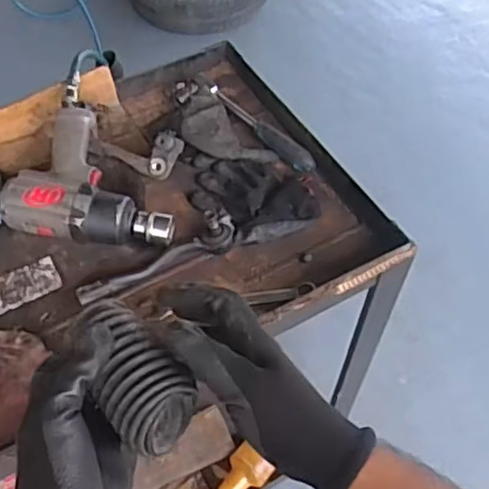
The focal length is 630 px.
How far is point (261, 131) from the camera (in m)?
0.881
